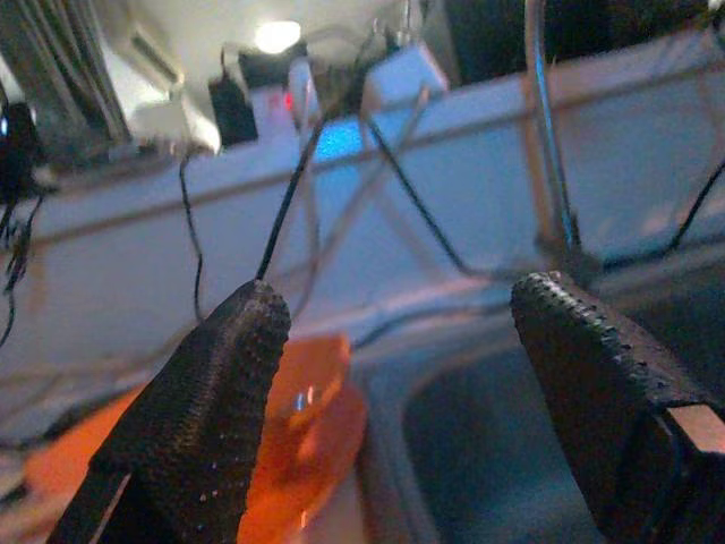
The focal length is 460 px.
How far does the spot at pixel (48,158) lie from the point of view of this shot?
0.475 m
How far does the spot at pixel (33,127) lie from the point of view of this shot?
0.470 m
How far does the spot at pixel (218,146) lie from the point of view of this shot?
0.498 m
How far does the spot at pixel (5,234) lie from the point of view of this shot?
0.422 m
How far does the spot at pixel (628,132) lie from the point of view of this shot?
0.507 m
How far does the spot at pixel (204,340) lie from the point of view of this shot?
0.080 m
